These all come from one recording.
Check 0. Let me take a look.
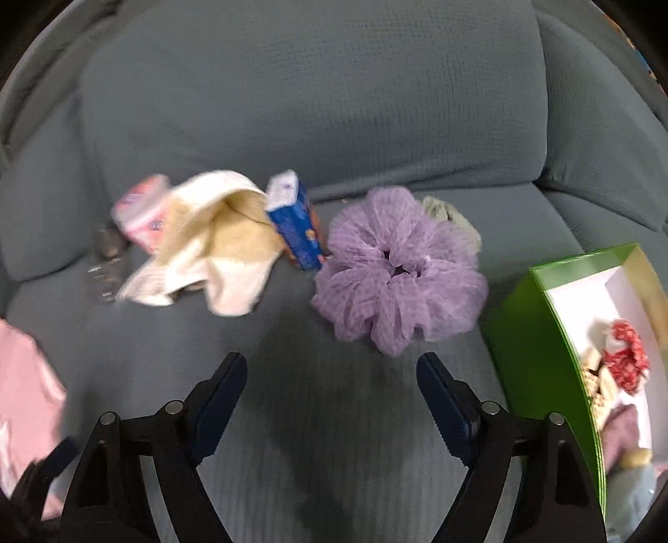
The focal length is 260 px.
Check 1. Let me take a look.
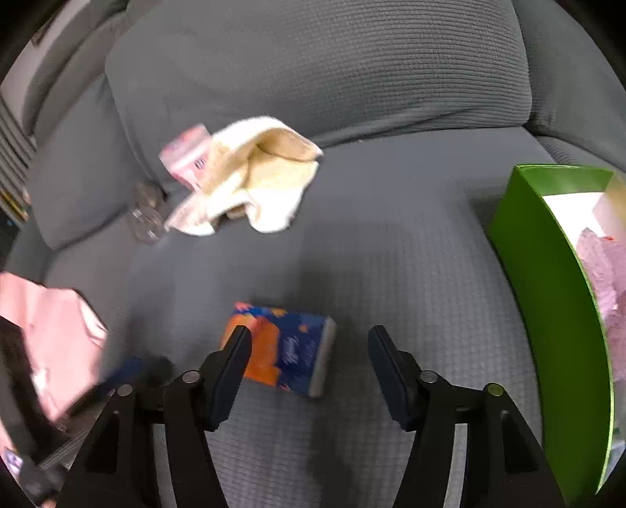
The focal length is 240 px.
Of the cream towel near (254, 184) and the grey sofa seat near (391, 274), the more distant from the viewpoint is the cream towel.
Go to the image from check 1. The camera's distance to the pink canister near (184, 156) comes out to 214mm.
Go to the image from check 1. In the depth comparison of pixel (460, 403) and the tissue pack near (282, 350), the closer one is pixel (460, 403).
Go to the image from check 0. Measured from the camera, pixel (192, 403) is 71mm away.
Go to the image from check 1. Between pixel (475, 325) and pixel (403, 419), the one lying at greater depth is pixel (475, 325).
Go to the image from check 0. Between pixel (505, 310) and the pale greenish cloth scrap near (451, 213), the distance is 89mm.
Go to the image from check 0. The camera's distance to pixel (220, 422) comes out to 77mm.
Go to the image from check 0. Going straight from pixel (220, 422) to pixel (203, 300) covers 166mm.
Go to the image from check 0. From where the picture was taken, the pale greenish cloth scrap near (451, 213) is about 182mm away.
